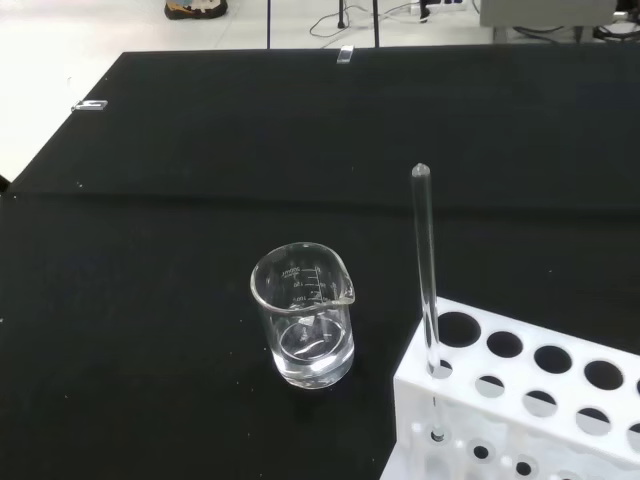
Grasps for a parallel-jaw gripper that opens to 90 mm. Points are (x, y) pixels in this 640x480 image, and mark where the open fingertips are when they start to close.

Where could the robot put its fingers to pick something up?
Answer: [[243, 316], [364, 291]]

